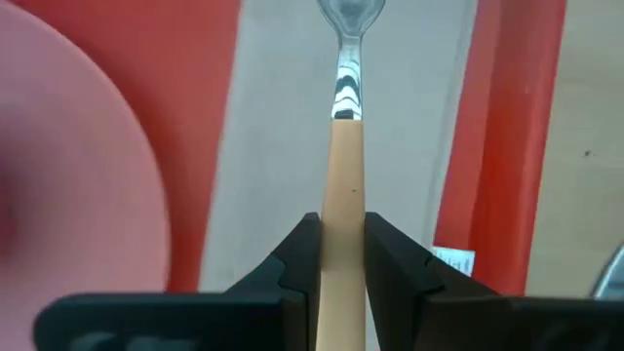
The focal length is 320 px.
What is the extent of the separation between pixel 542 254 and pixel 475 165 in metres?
0.066

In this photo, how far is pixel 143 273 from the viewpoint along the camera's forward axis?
164 mm

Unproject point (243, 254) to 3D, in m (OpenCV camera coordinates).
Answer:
(-0.036, 0.043, 0.168)

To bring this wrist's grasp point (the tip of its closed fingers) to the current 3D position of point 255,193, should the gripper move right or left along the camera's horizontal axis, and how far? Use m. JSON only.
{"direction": "left", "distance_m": 0.040}

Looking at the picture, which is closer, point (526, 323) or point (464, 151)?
point (526, 323)

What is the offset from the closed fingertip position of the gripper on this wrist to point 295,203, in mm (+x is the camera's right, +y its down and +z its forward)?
(-19, -3, 58)

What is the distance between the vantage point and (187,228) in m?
0.175

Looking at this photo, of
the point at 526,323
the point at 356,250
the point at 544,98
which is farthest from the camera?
the point at 544,98

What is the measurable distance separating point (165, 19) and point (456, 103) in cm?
16.5

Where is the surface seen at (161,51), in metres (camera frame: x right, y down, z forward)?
(-0.083, -0.068, 0.173)

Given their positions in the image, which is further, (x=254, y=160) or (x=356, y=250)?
(x=254, y=160)

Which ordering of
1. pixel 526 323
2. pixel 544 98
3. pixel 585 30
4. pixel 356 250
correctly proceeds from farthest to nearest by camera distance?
pixel 585 30 → pixel 544 98 → pixel 356 250 → pixel 526 323

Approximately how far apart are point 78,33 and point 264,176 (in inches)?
5.18

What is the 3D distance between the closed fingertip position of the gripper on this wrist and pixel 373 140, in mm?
69

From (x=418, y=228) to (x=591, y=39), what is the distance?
142mm

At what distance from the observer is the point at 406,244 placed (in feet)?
0.260

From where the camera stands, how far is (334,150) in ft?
0.350

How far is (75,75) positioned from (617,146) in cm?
29.5

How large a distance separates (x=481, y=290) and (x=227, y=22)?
0.173m

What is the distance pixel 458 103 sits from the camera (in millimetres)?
162

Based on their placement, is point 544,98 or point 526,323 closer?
point 526,323

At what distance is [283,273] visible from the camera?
0.063 metres

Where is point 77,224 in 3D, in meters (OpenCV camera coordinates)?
(-0.128, 0.028, 0.170)

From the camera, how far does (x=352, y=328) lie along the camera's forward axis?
0.088m

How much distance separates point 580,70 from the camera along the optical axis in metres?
0.172

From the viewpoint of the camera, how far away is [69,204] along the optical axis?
0.555 ft

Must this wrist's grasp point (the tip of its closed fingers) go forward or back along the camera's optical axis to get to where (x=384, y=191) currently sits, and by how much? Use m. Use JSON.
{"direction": "forward", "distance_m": 0.054}
